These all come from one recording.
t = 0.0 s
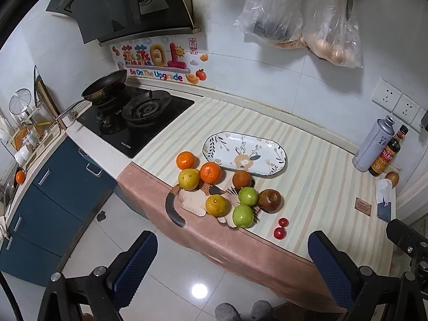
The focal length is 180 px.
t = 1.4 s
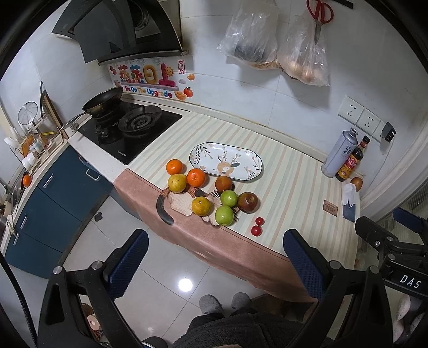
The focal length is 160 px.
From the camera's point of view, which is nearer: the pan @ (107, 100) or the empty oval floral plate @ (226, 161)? The empty oval floral plate is closer to the camera.
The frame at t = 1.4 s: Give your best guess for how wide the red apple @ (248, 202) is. Maybe 6.9 centimeters.
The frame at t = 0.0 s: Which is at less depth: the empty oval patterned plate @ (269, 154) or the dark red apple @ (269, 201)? Looks like the dark red apple.
